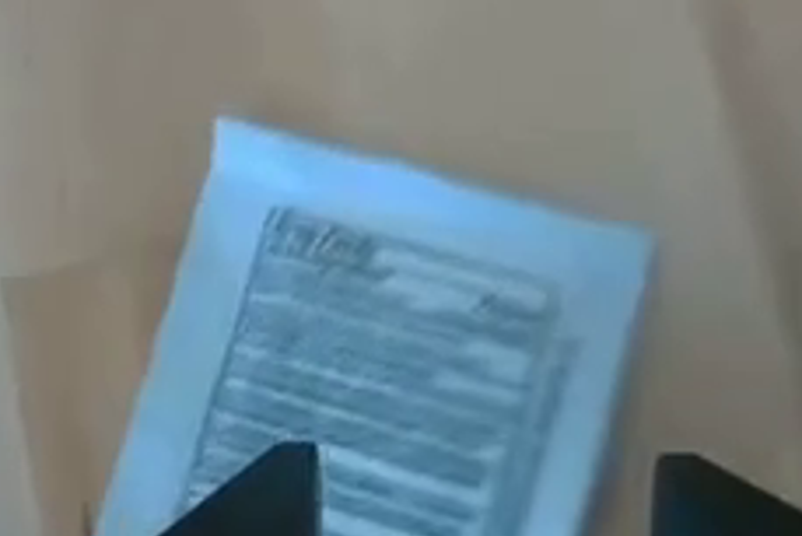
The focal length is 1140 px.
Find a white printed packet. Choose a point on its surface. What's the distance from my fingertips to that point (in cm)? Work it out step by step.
Where the fingertips would meet: pixel (500, 499), depth ~ 11.0 cm
White printed packet: pixel (404, 310), depth ~ 12.7 cm
Forward = object depth - fingertip depth = 12.7 - 11.0 = 1.7 cm
Right of the fingertips ~ -0.9 cm
Down from the fingertips ~ -1.8 cm
Total distance = sqrt(forward**2 + right**2 + down**2) = sqrt(1.7**2 + (-0.9)**2 + (-1.8)**2) = 2.6 cm
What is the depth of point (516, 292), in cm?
12.6
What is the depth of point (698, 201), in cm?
12.5
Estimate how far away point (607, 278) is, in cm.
12.5
